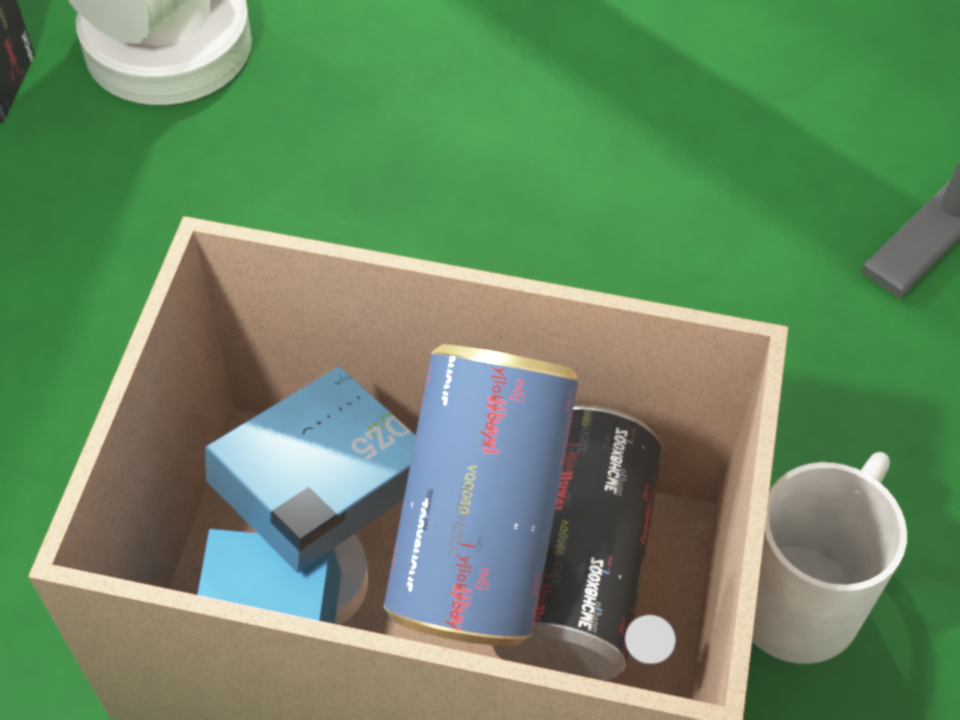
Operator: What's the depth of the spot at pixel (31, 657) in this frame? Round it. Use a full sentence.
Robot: From the look of it, the spot at pixel (31, 657) is 30 inches from the camera.
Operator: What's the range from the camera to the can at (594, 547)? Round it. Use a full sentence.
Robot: The estimated depth of the can at (594, 547) from the camera is 26 inches.
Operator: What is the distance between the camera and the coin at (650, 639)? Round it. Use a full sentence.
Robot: The camera is separated from the coin at (650, 639) by 26 inches.
